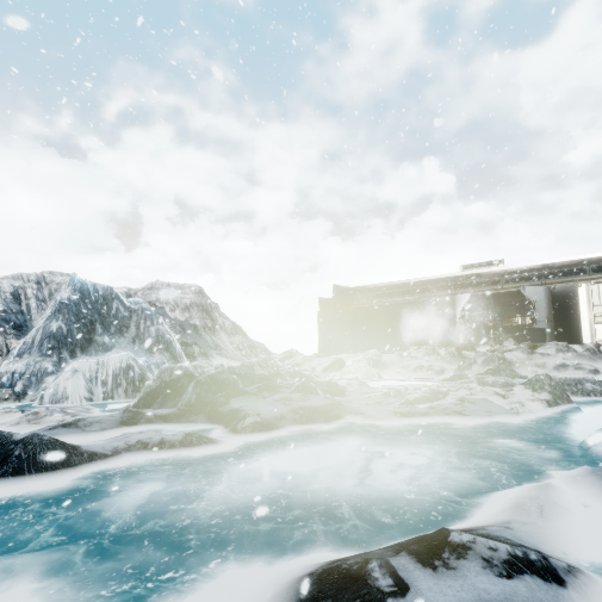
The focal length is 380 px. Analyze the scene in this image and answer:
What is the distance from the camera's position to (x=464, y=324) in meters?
19.0

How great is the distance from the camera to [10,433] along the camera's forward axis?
4.54m

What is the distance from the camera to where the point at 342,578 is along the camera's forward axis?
173cm

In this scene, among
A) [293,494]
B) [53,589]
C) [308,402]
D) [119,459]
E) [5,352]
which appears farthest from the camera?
[5,352]

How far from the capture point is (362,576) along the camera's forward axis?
5.47 feet

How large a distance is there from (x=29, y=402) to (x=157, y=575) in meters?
11.6

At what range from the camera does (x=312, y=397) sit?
7380mm

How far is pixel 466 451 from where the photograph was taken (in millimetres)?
4802

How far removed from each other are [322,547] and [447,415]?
4.52 m

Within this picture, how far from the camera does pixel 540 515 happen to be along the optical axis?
102 inches

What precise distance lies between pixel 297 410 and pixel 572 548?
4670 millimetres

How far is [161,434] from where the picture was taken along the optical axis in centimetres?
559

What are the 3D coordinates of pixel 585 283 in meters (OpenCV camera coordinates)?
(12.72, -0.74, 16.55)

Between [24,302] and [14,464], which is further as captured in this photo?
[24,302]

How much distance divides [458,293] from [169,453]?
18.3 meters

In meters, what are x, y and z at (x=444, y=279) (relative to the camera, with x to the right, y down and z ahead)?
(8.64, -1.20, 22.69)

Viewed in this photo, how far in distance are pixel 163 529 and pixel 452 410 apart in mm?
5100

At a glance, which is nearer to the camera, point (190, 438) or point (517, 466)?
point (517, 466)

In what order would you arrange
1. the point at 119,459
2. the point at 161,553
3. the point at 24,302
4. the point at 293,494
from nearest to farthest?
the point at 161,553
the point at 293,494
the point at 119,459
the point at 24,302

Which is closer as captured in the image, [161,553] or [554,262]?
[161,553]

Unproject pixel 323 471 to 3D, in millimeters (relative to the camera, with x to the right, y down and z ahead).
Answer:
(297, 2188, 4731)

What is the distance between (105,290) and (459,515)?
1935cm

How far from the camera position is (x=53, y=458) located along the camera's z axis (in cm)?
427
